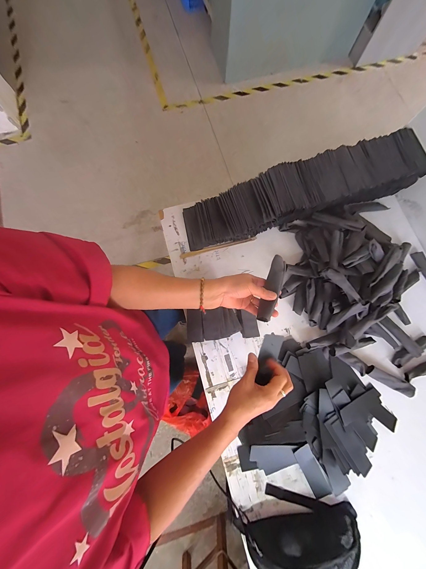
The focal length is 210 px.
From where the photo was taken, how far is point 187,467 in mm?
355

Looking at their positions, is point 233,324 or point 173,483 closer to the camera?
point 173,483

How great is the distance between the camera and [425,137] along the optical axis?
689 mm

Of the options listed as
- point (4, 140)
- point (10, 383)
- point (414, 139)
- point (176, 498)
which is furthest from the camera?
point (4, 140)

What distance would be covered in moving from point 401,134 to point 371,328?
64.1 centimetres

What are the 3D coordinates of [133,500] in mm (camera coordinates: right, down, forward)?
(-111, 302, 293)

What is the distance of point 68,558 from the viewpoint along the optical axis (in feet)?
0.621

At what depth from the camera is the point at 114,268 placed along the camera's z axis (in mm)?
384

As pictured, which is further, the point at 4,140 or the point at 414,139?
the point at 4,140

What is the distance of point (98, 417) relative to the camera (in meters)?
0.247

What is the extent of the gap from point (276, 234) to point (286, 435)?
61.4cm

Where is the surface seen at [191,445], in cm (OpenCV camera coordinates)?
(-3.8, 28.7, 37.4)

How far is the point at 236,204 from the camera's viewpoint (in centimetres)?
68.5

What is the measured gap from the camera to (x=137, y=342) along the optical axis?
403 mm

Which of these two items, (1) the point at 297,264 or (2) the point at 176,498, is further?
(1) the point at 297,264

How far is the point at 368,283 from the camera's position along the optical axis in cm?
59.2

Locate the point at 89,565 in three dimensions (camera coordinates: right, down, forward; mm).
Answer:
(-122, 278, 208)

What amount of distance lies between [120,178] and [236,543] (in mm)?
2717

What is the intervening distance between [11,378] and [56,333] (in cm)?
5.6

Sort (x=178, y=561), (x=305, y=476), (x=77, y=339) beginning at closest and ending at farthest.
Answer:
1. (x=77, y=339)
2. (x=305, y=476)
3. (x=178, y=561)

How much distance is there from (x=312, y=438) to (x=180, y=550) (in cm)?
126.0

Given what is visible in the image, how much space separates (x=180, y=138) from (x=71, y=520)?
7.324 ft

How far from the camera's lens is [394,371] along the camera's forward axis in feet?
2.136
